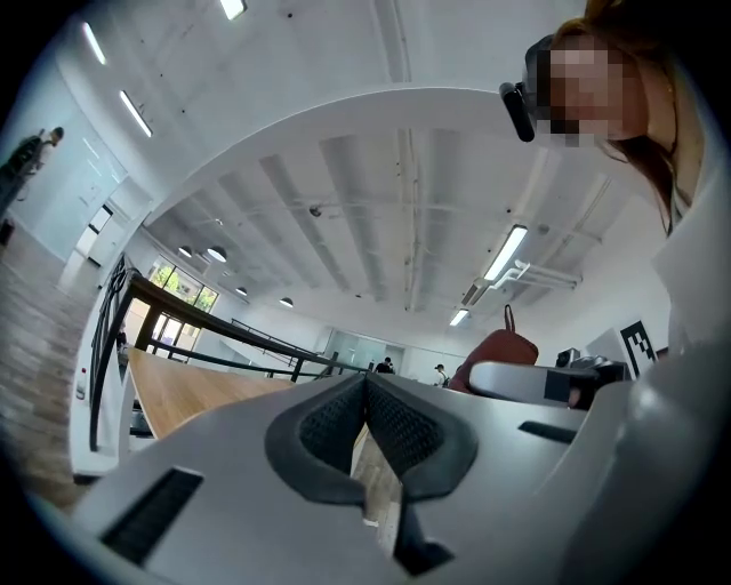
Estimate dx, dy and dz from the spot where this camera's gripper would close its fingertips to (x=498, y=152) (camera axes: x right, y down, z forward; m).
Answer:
(1.602, -1.705, 1.321)

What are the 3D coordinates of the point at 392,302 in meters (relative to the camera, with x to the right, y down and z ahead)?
(1.086, 0.467, 6.599)

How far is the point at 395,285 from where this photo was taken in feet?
17.492

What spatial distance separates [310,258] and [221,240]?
11.688 ft

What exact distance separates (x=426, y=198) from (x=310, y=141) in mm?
1964

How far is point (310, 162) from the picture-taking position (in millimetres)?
2576

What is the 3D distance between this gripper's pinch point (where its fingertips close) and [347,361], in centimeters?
714.3

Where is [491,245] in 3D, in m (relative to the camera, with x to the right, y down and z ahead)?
(2.308, -0.816, 2.677)

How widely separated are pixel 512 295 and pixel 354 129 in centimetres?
410.6

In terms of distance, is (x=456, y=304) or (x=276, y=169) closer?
(x=276, y=169)

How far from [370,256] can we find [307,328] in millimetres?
4373

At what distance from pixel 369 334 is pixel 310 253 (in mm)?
3578

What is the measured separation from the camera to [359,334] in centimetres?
652.2

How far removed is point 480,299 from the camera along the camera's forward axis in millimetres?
3638

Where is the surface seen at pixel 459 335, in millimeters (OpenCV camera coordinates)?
(3452, 1637, 5700)

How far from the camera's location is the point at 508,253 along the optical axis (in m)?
2.029

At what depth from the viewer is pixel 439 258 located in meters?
3.527

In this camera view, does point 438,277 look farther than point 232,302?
No

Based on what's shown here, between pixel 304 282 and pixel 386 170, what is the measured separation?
5906mm

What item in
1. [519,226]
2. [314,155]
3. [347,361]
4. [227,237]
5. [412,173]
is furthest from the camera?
[347,361]

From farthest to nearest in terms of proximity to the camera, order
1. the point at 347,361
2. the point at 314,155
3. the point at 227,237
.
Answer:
the point at 347,361
the point at 227,237
the point at 314,155

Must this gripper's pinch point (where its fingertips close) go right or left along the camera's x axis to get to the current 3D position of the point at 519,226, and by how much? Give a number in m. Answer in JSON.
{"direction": "right", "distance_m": 1.916}

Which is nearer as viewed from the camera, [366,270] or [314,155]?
[314,155]

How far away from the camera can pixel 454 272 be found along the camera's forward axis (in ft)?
12.293

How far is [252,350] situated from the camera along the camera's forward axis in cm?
689.7

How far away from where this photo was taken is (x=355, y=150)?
7.101 feet

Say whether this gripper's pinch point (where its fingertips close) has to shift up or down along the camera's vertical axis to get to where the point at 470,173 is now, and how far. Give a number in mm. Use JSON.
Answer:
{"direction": "up", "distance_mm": 1604}
